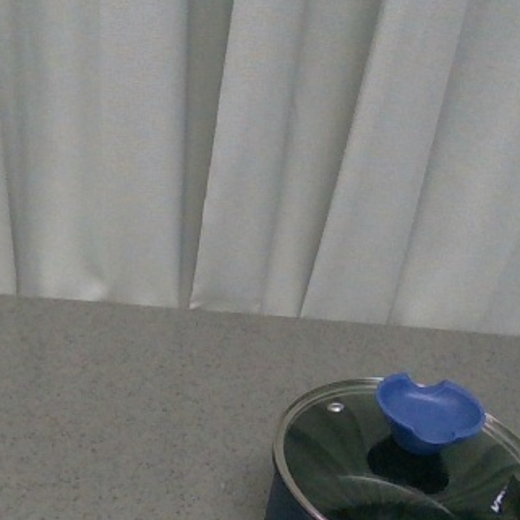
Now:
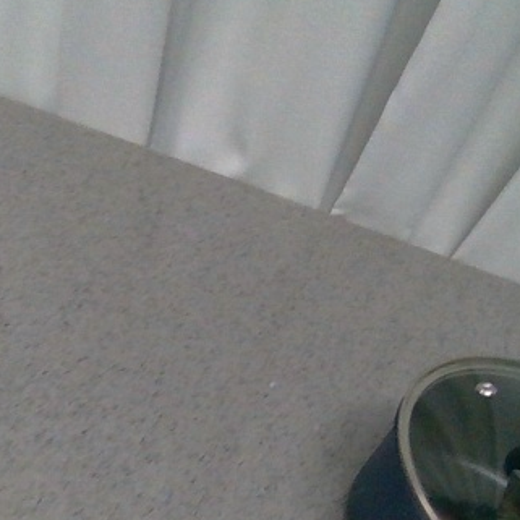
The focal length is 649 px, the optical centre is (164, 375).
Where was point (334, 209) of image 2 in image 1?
[191, 304]
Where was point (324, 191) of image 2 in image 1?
[179, 292]
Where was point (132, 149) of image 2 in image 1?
[4, 300]
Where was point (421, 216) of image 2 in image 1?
[264, 290]
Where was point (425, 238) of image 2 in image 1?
[273, 307]
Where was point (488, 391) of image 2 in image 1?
[337, 407]
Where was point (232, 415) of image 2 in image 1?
[147, 496]
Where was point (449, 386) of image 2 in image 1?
[310, 414]
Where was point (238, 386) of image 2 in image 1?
[147, 470]
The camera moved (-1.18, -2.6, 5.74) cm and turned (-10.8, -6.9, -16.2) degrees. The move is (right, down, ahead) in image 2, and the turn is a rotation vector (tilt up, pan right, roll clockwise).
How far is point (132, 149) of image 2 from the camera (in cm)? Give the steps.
Match in image 1: (4, 300)
Lens distortion: small
With the camera's turn undone = (4, 300) rotated by (10.8, 6.9, 16.2) degrees = (124, 144)
Parallax in x = 124 − 132 = -8 px, too small to triangulate
Estimated depth ≈ 64.4 cm
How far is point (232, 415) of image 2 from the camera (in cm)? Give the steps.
Match in image 1: (147, 496)
Lens distortion: small
With the camera's turn undone = (147, 496) rotated by (10.8, 6.9, 16.2) degrees = (209, 375)
Parallax in y = 375 − 415 = -40 px
Pixels from centre = 375 − 375 = 0 px
Depth = (focal length × move down − pixels from centre × move ahead) ÷ parallax = (649 × (-2.6) − 0 × 5.74) ÷ (-40) = (-1687.4 − 0) ÷ (-40) = -1687.4 ÷ (-40) = 42.2 cm
